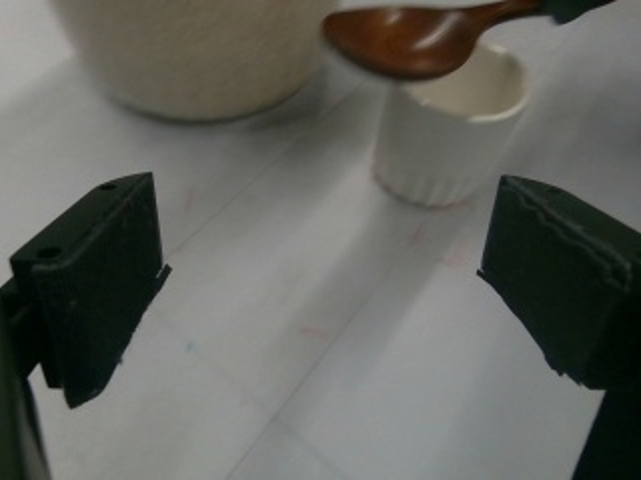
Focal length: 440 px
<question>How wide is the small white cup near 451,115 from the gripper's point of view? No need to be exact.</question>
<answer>around 58 mm</answer>
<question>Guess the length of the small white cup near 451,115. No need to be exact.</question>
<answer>around 85 mm</answer>
